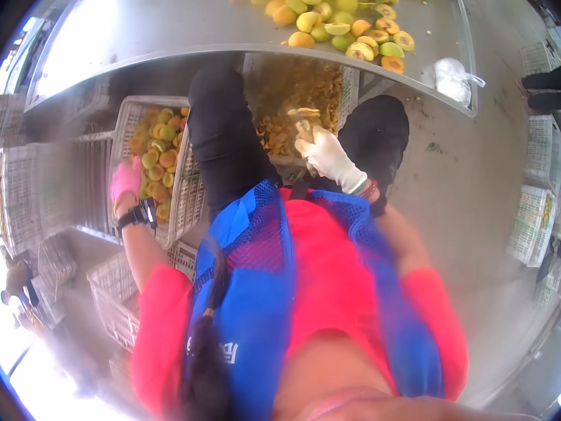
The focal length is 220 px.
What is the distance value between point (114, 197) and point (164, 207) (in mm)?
438

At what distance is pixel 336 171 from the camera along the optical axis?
1.174 ft

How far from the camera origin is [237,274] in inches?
9.07

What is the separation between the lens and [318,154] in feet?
1.184

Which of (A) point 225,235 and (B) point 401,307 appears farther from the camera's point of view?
(A) point 225,235

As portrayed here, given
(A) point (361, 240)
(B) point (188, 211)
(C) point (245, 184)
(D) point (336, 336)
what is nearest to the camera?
(D) point (336, 336)

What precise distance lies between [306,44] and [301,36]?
0.025m

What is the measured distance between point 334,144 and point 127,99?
80.8 centimetres

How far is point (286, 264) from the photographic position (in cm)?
26.1

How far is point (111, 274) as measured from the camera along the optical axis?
60.9 centimetres

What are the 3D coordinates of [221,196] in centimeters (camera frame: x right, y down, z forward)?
(-13.3, -3.1, 46.8)

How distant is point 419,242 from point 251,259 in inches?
41.22

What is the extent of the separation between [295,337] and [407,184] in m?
0.947

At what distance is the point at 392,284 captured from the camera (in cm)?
23.8

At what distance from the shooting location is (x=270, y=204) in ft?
1.213

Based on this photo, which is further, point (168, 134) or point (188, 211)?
point (188, 211)

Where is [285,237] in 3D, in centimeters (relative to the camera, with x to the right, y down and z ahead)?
(0.7, 3.7, 29.4)

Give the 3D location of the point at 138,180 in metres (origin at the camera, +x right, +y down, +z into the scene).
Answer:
(-0.320, -0.068, 0.404)

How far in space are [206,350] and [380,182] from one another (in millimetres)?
475

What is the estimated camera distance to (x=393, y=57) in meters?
0.365

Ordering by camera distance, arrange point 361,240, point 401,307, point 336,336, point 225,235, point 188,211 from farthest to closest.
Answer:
point 188,211 > point 225,235 > point 361,240 > point 401,307 > point 336,336

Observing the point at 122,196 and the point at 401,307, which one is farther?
the point at 122,196

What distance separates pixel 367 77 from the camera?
25.14 inches
